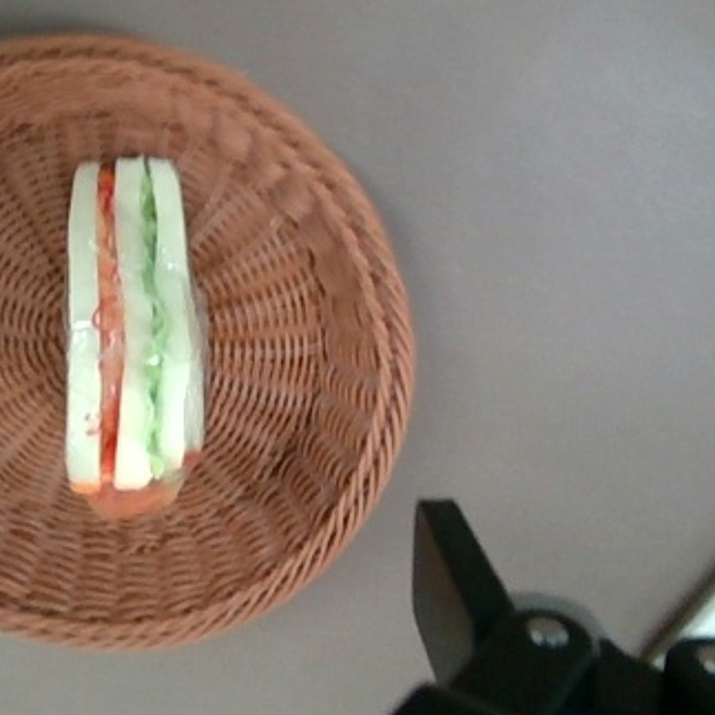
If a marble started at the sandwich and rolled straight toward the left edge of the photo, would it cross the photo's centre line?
no
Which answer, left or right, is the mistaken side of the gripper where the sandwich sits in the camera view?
right
